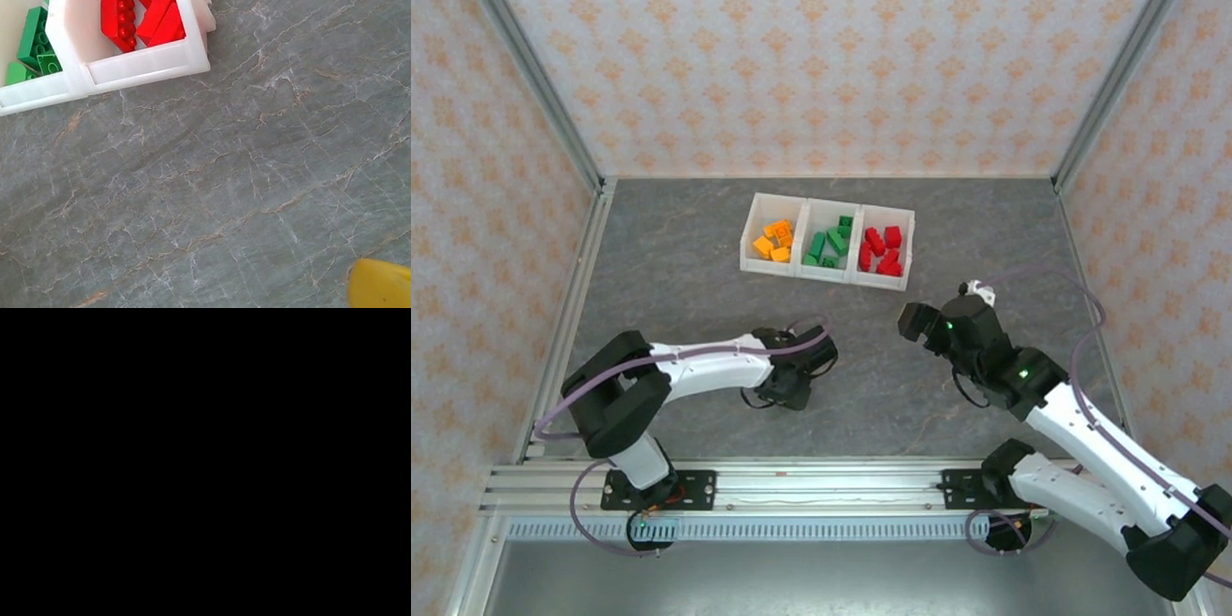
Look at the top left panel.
Operator: how far left-right is the tray at 138,72 relative to the hand
Robot: 26 millimeters left
Operator: How far should the end effector advance along its axis to be level with the tray at 138,72?
Robot: 228 millimeters
